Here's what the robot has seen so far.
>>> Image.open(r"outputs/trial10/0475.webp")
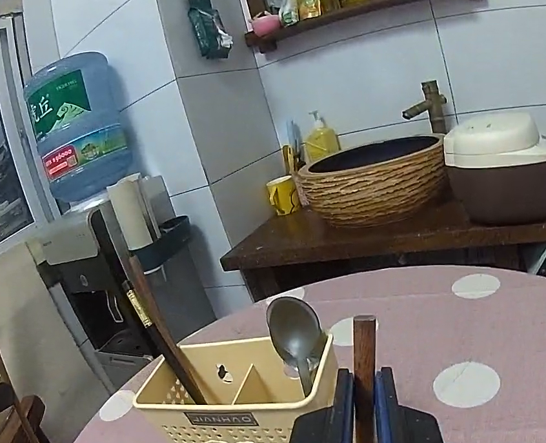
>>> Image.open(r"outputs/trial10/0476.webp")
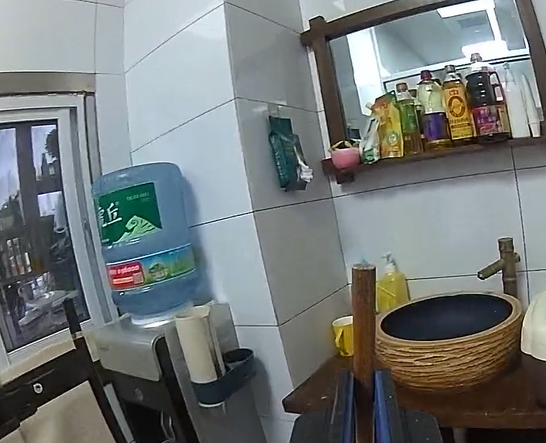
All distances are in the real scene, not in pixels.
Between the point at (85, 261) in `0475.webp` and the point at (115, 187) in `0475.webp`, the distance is 8.8 inches.
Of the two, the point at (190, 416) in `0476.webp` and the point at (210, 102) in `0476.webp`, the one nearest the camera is the point at (190, 416) in `0476.webp`.
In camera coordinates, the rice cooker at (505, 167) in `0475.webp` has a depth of 23.3 inches.
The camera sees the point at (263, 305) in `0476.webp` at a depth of 40.1 inches.
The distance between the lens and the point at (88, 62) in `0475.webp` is 36.4 inches.
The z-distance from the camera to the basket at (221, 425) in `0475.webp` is 8.9 inches.
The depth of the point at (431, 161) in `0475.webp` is 31.3 inches.
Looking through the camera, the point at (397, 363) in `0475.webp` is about 16.4 inches away.
